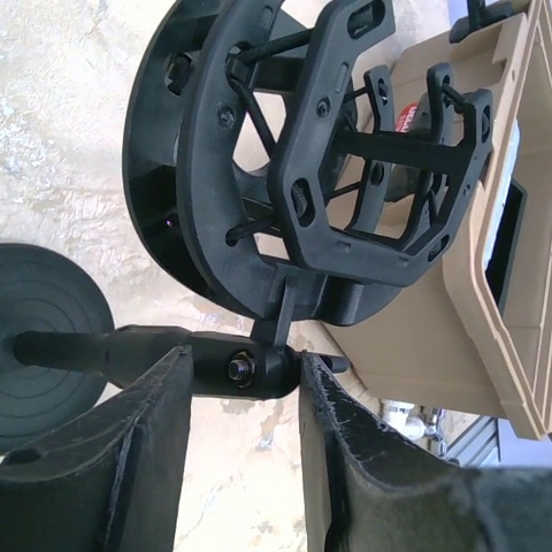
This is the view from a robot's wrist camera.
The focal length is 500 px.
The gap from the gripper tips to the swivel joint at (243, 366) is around 7 mm.
